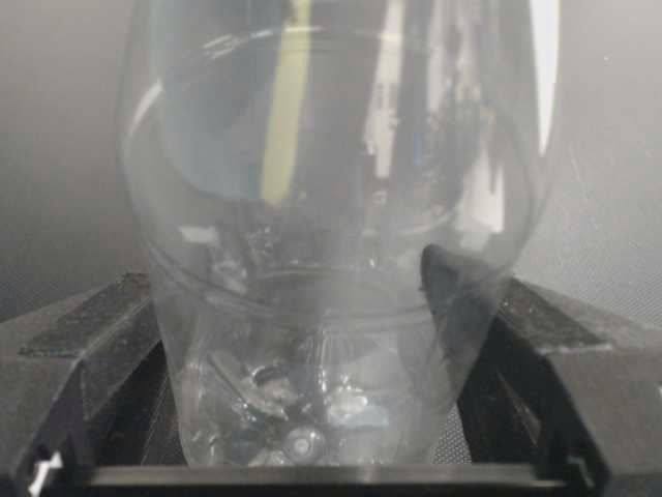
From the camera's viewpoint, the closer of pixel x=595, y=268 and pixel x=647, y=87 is pixel x=595, y=268.
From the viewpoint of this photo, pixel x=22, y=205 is eighteen centimetres away.
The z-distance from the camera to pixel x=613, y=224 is twenty centimetres.
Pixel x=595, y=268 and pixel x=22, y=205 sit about sixteen centimetres from each other.
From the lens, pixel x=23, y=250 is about eighteen centimetres away.
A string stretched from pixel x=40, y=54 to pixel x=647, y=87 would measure twenty centimetres.
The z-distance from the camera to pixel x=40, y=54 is twenty-one centimetres.
